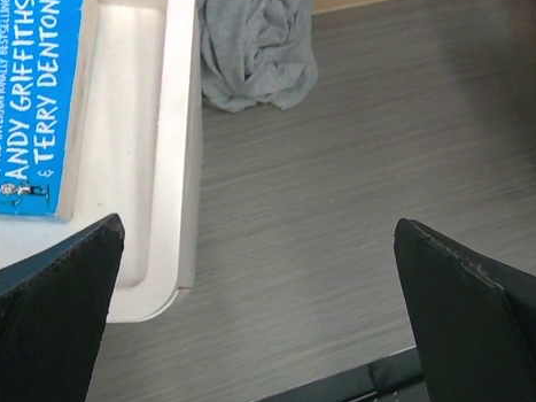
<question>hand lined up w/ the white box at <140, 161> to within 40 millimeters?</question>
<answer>nope</answer>
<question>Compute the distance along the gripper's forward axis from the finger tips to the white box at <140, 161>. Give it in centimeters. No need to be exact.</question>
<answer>8 centimeters along the approach axis.</answer>
